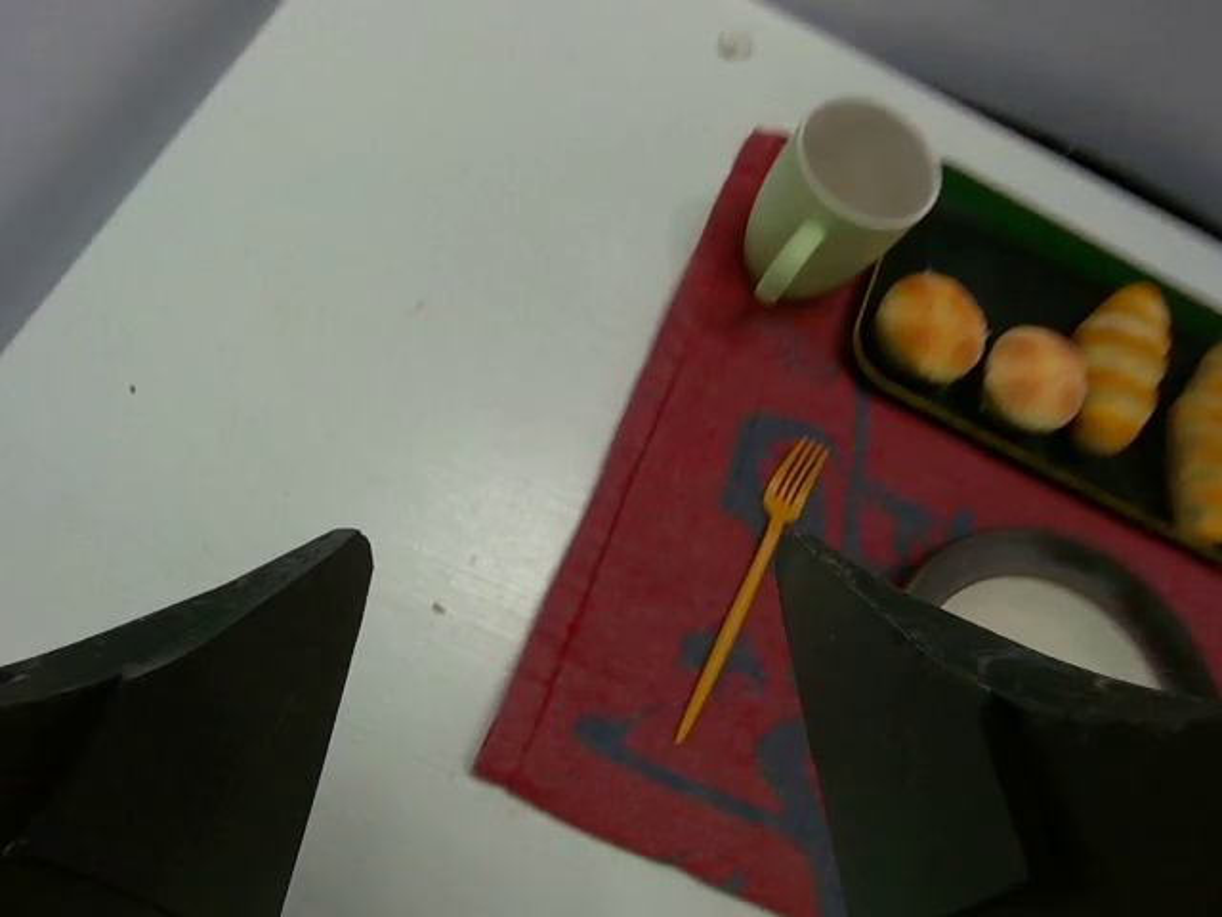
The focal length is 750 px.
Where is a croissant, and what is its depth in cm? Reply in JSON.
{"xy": [1121, 339], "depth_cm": 47.2}
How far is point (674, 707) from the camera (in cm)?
37.8
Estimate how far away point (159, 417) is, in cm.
37.5
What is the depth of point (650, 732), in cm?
37.2
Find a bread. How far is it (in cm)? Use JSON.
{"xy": [930, 329], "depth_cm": 43.9}
